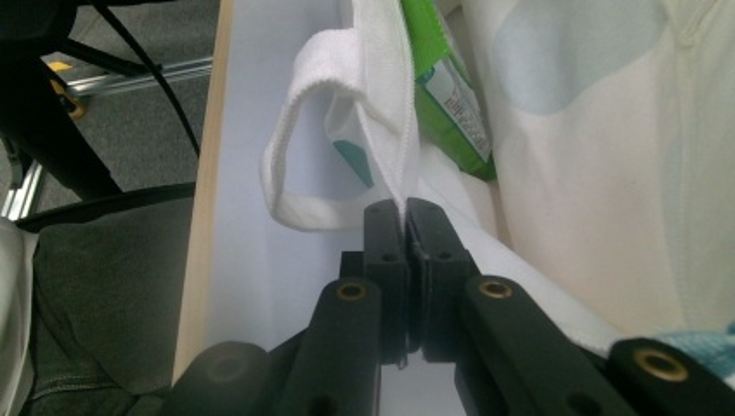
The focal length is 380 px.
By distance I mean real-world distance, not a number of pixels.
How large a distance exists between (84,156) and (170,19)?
1219 millimetres

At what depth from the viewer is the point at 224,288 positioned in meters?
0.234

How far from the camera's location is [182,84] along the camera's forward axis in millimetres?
1255

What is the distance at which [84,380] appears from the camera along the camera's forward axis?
307 millimetres

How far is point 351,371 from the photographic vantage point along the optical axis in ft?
0.170

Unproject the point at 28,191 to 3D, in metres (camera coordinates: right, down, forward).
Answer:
(-0.969, -0.046, 1.071)

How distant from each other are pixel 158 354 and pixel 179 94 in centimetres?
112.2

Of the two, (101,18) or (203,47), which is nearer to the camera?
(203,47)

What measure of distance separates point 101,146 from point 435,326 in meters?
1.393

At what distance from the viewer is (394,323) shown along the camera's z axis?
7.9 centimetres

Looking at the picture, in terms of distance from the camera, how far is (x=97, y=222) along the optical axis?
1.228 feet

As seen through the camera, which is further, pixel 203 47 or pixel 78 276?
pixel 203 47

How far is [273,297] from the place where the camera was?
8.88 inches

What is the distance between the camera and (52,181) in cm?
110.4

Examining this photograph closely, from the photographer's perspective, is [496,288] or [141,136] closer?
[496,288]

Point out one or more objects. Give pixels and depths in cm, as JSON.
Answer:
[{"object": "green packet", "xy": [451, 96], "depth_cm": 18.6}]

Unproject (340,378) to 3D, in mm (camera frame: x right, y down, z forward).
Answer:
(-4, 23, 50)

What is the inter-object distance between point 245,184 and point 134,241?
0.165 m
